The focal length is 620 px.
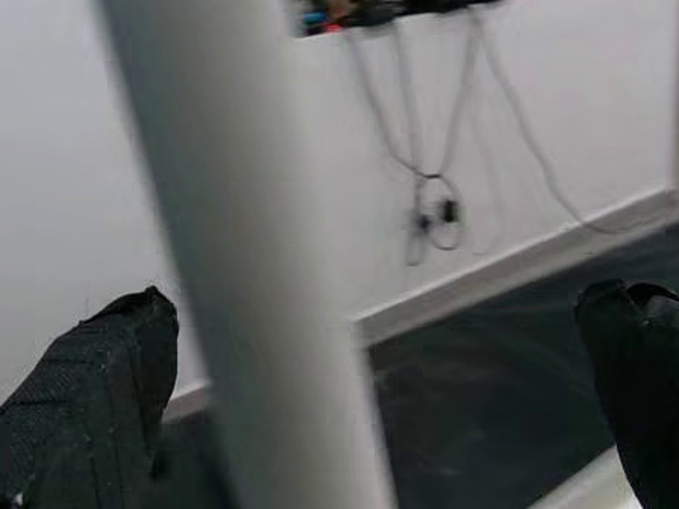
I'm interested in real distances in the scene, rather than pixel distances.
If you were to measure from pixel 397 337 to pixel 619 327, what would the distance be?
351mm

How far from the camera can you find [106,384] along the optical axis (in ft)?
0.24

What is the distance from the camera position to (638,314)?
0.280 ft

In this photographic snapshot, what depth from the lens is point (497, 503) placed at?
0.938ft

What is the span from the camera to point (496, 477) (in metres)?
0.30

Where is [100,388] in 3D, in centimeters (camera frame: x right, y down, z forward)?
(-2.8, 1.6, 7.2)

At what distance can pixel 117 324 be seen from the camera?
8.5cm

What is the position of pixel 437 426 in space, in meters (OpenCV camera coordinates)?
(0.054, 0.095, 0.343)

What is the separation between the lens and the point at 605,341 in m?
0.09

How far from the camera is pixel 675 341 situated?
7.8cm

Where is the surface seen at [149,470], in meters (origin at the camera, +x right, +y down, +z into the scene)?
(-0.027, 0.031, 0.087)

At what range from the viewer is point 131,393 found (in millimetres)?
81

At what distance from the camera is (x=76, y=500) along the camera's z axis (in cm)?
6.6
